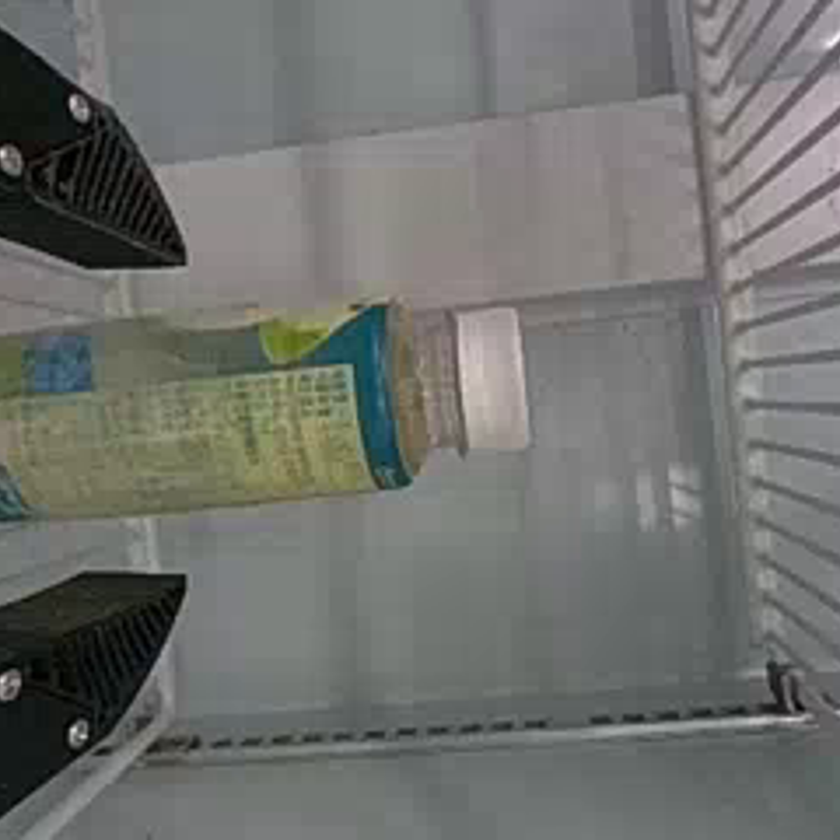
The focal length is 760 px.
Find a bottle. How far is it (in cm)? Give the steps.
Pixel: (239, 407)
Edges: (186, 318), (202, 509)
Span in pixels = sqrt((202 - 186)^2 + (509 - 318)^2) = 192 px
Physical span: about 5.3 cm
Depth = focal length * physical span / span in pixels = 760 * 5.3 / 192 = 21.0 cm
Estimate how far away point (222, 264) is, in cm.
35.7
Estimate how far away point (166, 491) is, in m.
0.205
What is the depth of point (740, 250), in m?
0.321
